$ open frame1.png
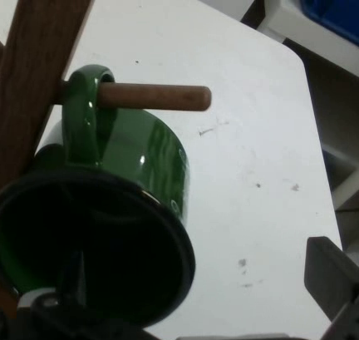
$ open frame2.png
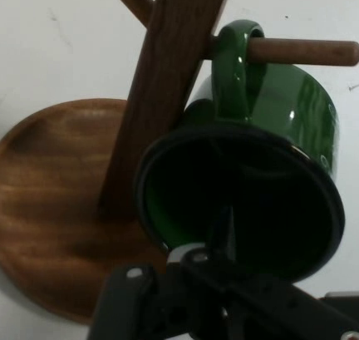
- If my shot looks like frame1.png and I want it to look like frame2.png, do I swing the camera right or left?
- left
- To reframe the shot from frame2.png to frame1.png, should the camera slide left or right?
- right
